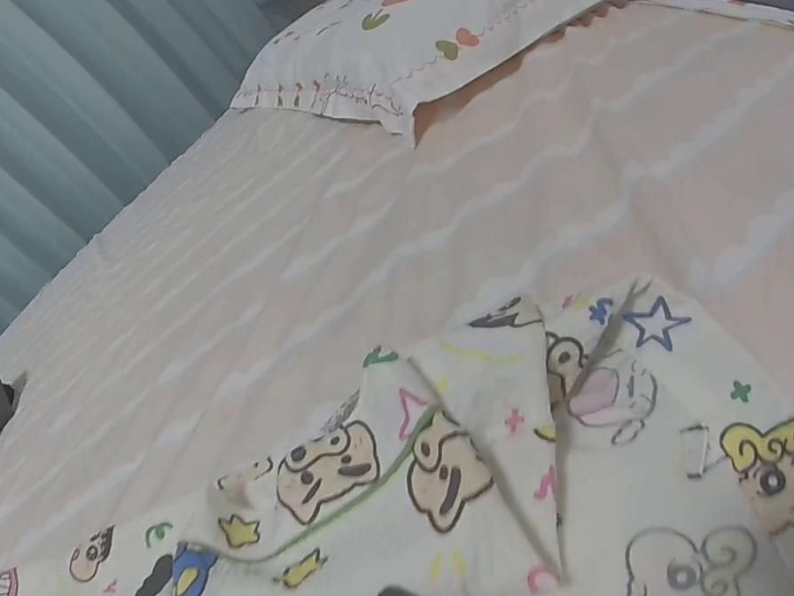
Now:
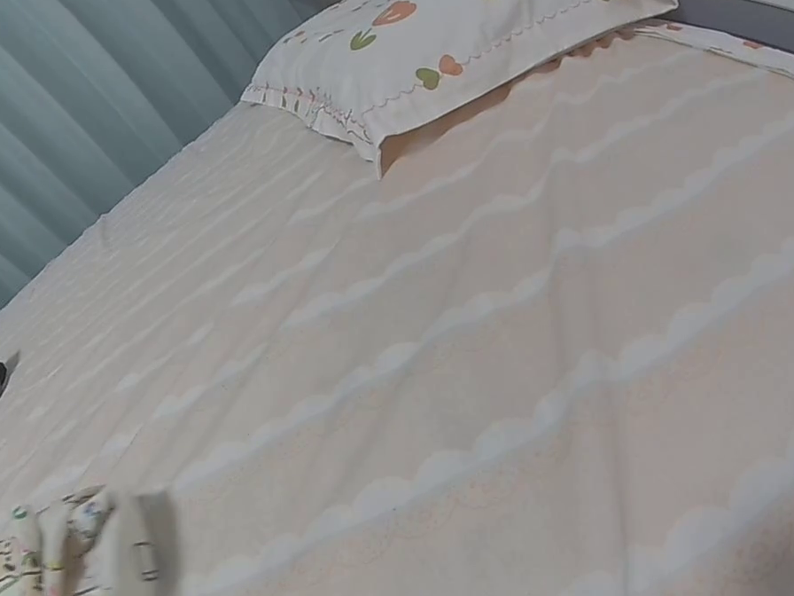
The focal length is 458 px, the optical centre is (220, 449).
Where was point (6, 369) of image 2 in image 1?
[14, 389]
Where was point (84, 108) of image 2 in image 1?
[67, 133]
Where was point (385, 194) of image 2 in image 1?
[428, 157]
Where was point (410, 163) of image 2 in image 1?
[443, 129]
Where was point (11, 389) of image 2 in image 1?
[23, 407]
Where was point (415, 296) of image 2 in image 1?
[496, 237]
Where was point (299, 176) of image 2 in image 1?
[321, 158]
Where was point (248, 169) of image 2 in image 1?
[258, 164]
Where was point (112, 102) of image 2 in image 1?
[95, 125]
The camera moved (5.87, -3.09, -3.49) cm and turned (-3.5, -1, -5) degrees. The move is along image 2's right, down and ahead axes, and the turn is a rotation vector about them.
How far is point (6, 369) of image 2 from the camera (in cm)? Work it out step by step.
Match in image 1: (14, 389)
Lens distortion: too large to triangulate
Depth ~ 80.7 cm
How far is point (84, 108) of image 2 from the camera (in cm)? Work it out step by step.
Match in image 1: (67, 133)
Lens distortion: too large to triangulate
Depth ~ 119.5 cm
